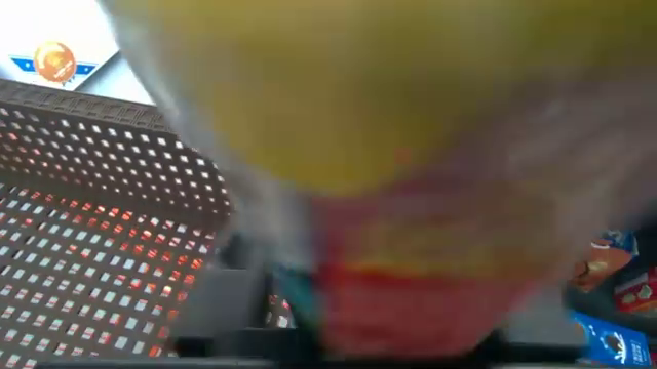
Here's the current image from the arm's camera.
distance camera point (166, 252)
Measure in mm. Tell me briefly.
Answer:
About 245 mm.
Tell me how far into the scene point (85, 232) sits, measured from the camera. Measure in mm. Answer in a sentence.
Answer:
That's 254 mm.
From this vantage point, how far off is point (15, 182) (mm)? Tell me briefly.
Answer:
Somewhere near 266 mm.
What's the range from the camera to point (192, 226) (mm)? Tell me briefly.
Answer:
Approximately 255 mm.
Let me know the depth of point (118, 227). Measure in mm. Answer in a sentence.
Answer:
I'd say 255 mm.
What distance is point (158, 214) from the camera at (mm)? Answer in a sentence.
Answer:
The camera is 257 mm from point (158, 214).
